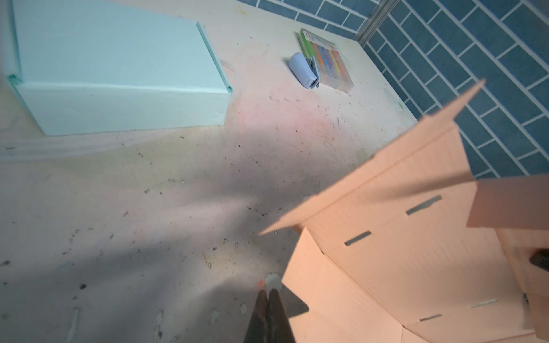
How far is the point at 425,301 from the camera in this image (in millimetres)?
173

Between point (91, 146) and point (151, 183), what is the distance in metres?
0.054

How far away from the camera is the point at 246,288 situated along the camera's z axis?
16.4 centimetres

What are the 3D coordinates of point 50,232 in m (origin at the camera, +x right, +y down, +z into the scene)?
(-0.144, 0.027, 0.127)

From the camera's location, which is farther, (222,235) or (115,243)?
(222,235)

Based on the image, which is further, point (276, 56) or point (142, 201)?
point (276, 56)

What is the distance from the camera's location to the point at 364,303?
17.8cm

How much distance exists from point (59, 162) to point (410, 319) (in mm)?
342

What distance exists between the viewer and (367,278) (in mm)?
168

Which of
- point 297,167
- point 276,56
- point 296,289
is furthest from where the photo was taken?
point 276,56

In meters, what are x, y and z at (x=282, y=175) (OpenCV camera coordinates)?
(0.019, -0.014, 0.238)

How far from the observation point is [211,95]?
19.1cm

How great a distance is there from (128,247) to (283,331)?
0.131m

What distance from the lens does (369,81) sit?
533 millimetres

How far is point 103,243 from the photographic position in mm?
136

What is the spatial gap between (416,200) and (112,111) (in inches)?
9.05

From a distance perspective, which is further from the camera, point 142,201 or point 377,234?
point 142,201

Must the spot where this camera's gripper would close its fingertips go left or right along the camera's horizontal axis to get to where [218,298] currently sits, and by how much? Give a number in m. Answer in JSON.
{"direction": "left", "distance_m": 0.037}

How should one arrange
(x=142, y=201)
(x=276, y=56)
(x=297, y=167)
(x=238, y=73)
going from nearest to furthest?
(x=142, y=201) < (x=297, y=167) < (x=238, y=73) < (x=276, y=56)

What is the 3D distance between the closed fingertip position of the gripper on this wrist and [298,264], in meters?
0.047

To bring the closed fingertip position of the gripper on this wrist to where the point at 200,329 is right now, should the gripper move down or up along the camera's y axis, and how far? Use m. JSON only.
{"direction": "down", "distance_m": 0.045}

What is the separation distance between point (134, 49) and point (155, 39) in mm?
27

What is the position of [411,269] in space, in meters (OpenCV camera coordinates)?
(0.115, 0.061, 0.152)

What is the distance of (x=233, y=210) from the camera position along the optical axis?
189 mm

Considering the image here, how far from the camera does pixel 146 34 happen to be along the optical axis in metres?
0.182

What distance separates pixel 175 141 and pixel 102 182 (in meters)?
0.069

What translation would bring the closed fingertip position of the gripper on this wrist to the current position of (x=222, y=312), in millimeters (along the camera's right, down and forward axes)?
(-33, 40, 55)
